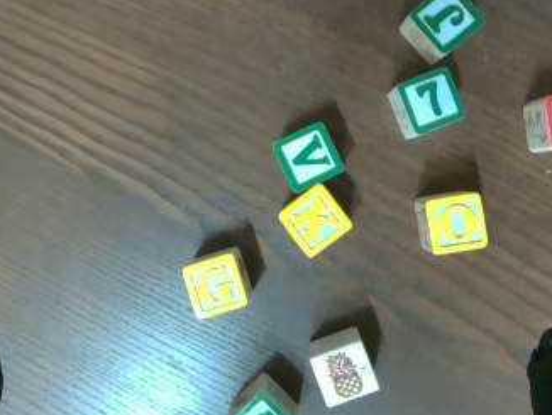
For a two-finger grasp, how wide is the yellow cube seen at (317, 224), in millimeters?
About 29 mm across.
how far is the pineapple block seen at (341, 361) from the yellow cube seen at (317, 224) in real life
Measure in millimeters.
75 mm
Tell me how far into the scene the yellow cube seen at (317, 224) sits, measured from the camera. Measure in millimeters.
That's 299 mm.
